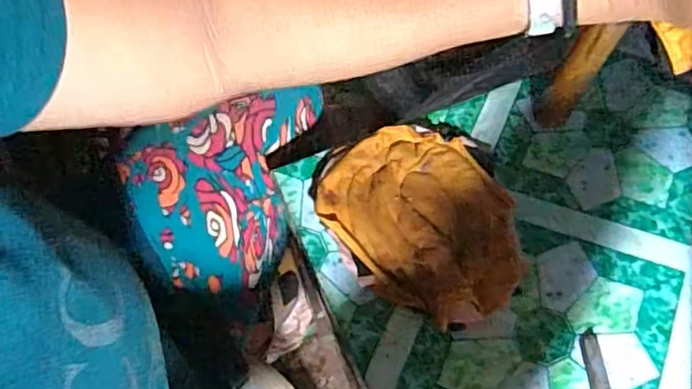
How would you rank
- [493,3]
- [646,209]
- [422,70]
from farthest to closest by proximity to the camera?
[422,70], [646,209], [493,3]

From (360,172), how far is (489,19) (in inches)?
7.11

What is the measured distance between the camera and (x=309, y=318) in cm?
93.7

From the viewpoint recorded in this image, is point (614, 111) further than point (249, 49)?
Yes

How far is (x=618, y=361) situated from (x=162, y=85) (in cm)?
34.5

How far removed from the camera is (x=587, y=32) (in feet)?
1.34

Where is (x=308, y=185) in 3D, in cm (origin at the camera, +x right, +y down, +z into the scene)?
(-2.9, -0.7, 48.0)

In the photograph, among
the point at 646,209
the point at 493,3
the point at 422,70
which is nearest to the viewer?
the point at 493,3

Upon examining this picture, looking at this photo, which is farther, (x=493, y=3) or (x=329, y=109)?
(x=329, y=109)

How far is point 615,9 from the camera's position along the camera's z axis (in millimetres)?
303

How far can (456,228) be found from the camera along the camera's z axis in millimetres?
439

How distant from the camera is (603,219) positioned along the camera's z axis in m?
0.46

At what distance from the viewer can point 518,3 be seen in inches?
12.12

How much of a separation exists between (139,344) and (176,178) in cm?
22.9

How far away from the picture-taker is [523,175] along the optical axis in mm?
478

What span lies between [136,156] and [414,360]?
275 mm

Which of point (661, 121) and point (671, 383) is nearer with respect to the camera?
point (671, 383)

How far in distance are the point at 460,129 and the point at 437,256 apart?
0.423 feet

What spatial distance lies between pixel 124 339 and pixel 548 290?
296 mm

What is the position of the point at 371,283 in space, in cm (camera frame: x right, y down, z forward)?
(1.8, 6.4, 43.9)

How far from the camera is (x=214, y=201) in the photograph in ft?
1.64

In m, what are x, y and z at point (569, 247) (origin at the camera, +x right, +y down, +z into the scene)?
(0.165, 0.039, 0.455)

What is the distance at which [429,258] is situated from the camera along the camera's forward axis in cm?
41.7
